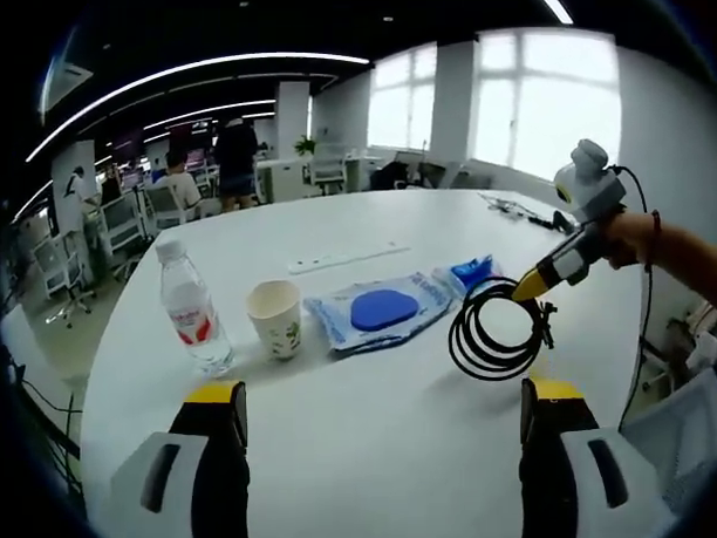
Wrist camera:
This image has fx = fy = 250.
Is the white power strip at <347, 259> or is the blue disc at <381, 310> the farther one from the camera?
The white power strip
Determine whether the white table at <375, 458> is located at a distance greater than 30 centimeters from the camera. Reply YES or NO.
NO
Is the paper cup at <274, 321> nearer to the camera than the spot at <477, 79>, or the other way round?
The paper cup at <274, 321>
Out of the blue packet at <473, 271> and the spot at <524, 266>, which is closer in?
The blue packet at <473, 271>
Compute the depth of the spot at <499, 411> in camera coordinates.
21.3 centimeters
